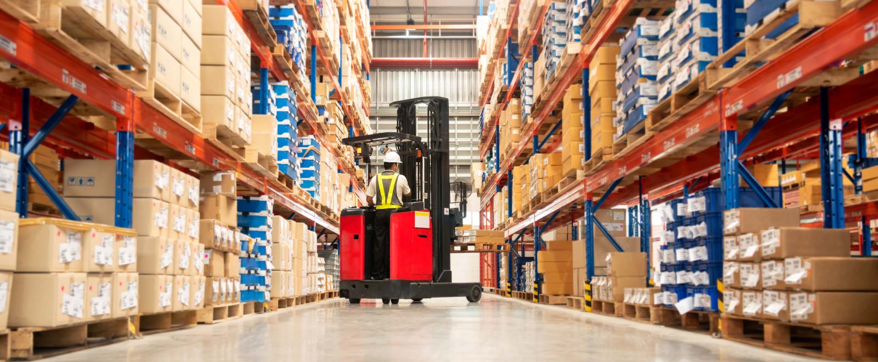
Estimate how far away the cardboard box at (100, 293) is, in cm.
427.7
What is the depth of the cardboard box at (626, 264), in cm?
764.8
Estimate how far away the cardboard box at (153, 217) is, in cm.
519.1
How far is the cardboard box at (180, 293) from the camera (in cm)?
565.6
